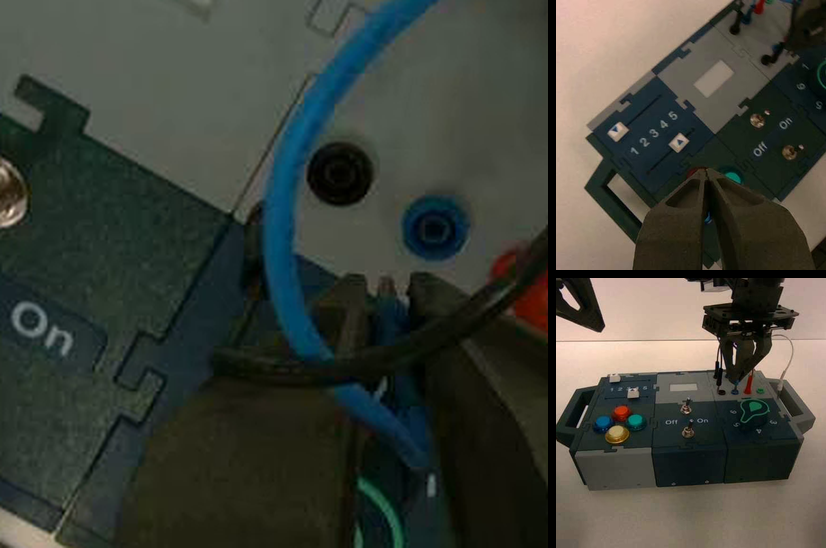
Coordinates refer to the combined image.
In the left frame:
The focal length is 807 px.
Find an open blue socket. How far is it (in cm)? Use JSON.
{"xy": [433, 227], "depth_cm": 17.3}
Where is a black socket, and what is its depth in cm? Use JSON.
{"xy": [339, 175], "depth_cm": 17.0}
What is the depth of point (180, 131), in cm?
17.3
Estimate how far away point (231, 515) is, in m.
0.070
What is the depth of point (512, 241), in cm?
17.3
